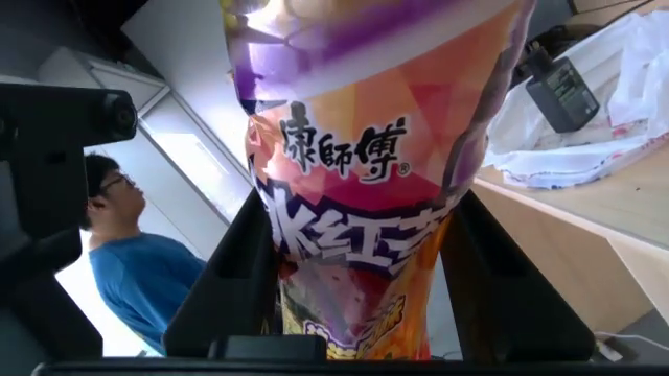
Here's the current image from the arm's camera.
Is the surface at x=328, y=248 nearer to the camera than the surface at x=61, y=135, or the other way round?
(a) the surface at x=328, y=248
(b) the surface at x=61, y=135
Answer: a
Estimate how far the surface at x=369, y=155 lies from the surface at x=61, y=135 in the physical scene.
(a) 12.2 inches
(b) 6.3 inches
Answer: b
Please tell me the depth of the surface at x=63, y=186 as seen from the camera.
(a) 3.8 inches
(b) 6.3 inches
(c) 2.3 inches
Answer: b
